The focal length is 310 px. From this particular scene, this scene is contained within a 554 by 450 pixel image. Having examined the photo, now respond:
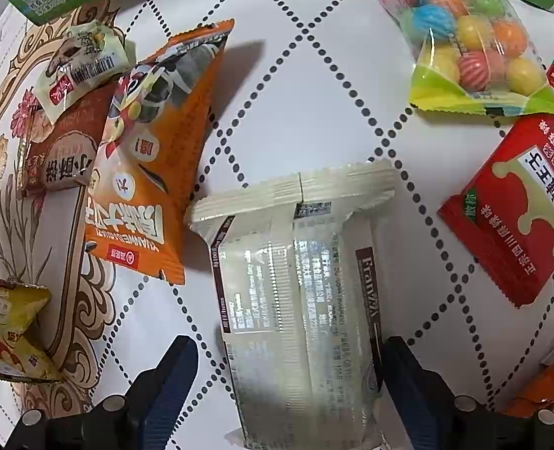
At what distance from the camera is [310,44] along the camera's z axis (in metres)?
0.134

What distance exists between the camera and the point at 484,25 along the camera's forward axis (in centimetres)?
10.0

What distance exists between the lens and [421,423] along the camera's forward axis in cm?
6.4

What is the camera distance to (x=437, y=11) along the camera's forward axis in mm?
104
